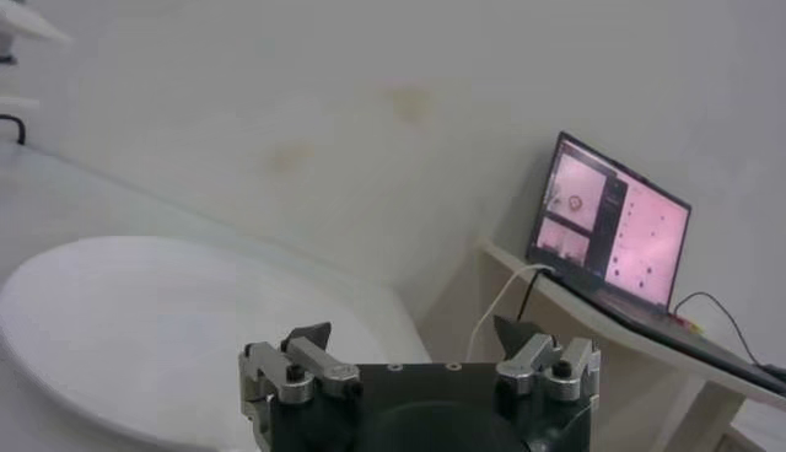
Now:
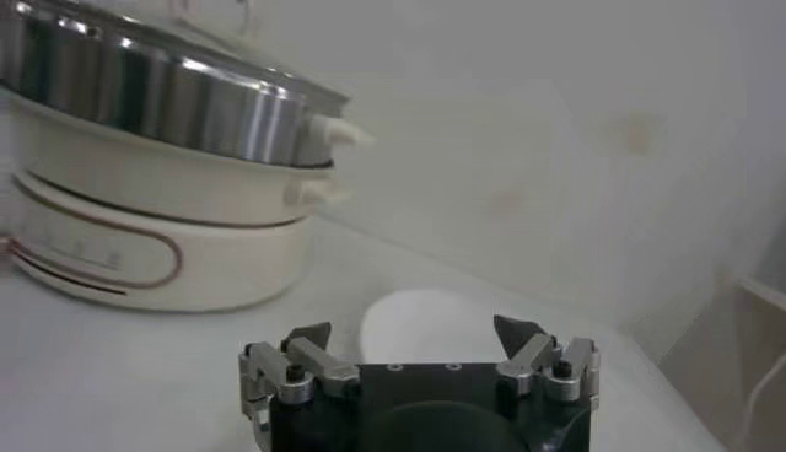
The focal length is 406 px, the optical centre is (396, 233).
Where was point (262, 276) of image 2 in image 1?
out of view
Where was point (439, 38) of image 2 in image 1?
out of view
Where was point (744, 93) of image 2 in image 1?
[490, 83]
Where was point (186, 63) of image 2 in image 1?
out of view
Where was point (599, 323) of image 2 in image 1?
[370, 282]
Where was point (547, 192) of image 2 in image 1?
[325, 152]
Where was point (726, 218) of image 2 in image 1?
[475, 189]
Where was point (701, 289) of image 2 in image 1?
[455, 251]
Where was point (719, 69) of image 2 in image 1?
[472, 57]
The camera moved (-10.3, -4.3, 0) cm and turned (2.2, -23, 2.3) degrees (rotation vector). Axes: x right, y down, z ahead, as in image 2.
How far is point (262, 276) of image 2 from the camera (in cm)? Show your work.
Match in image 1: out of view, so can't triangulate
Depth ≈ 38.5 cm
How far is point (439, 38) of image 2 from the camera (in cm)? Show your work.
Match in image 1: out of view, so can't triangulate
Depth ≈ 65.6 cm
